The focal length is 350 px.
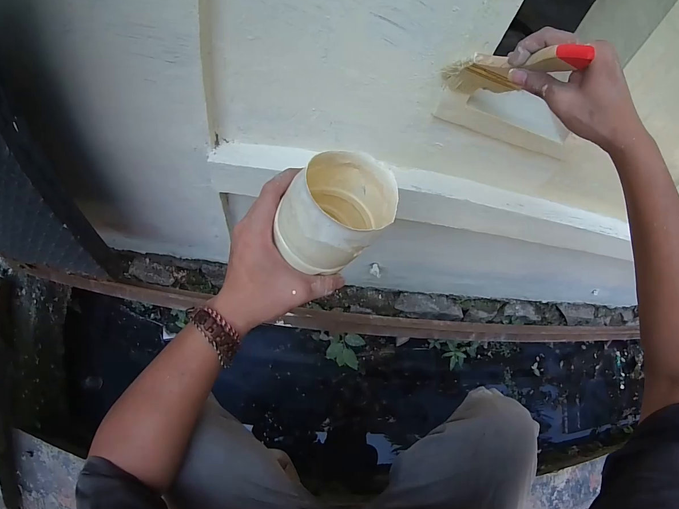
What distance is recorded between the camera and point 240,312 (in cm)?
28.7

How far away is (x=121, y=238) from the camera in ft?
2.352

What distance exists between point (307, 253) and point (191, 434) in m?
0.190

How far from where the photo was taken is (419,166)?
18.88 inches

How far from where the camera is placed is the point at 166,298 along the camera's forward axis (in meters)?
0.632

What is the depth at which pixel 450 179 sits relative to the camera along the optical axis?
0.479m

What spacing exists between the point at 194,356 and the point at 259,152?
11.49 inches

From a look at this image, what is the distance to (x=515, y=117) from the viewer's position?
359 millimetres

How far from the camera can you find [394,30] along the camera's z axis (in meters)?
0.297

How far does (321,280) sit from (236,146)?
0.257 m

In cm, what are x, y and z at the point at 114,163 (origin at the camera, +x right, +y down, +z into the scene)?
(-37.2, -14.2, 47.4)

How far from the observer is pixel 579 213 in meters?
0.487

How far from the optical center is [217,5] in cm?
27.3

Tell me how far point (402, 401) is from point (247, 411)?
17.54 inches

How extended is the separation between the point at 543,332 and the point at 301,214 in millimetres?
710

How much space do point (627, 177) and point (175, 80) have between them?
45.7cm

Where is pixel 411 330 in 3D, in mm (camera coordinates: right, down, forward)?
(143, 153, 687)

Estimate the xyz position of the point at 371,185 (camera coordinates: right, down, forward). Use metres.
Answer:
(0.028, -0.062, 0.314)
